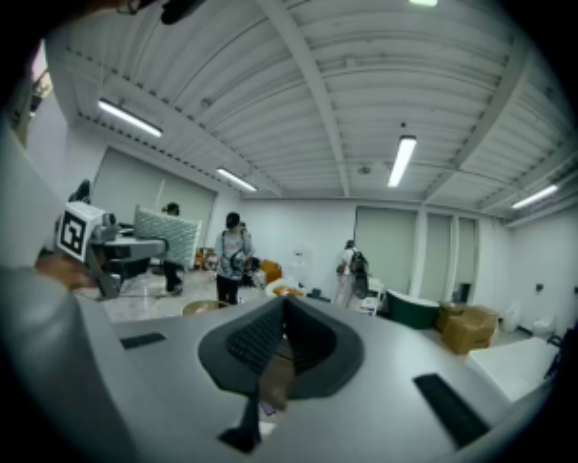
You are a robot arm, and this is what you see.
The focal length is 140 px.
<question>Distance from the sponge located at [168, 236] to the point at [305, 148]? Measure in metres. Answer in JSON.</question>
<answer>{"answer_m": 2.41}</answer>
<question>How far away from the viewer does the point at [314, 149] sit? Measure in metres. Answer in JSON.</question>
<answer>{"answer_m": 2.08}</answer>
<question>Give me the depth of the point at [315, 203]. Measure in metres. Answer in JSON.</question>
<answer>{"answer_m": 3.85}</answer>
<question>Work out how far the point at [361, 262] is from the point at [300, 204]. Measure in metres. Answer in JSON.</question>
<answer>{"answer_m": 2.40}</answer>
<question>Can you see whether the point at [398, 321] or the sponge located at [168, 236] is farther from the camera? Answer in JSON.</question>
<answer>{"answer": "point at [398, 321]"}</answer>
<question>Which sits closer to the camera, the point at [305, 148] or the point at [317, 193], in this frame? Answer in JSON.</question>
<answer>{"answer": "point at [305, 148]"}</answer>
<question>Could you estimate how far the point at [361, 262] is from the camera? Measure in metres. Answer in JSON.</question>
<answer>{"answer_m": 2.38}</answer>
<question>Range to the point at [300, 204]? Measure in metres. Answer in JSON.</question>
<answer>{"answer_m": 4.05}</answer>
